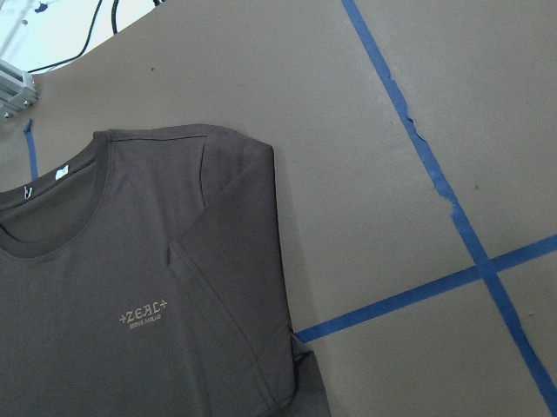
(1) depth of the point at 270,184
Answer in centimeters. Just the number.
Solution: 36.0
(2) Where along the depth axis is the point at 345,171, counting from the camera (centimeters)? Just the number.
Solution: 34.2
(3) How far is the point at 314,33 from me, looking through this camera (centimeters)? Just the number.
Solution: 38.6
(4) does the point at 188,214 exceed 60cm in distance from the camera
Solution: no
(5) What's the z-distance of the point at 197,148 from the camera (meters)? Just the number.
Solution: 0.400
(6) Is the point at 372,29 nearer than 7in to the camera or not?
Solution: no
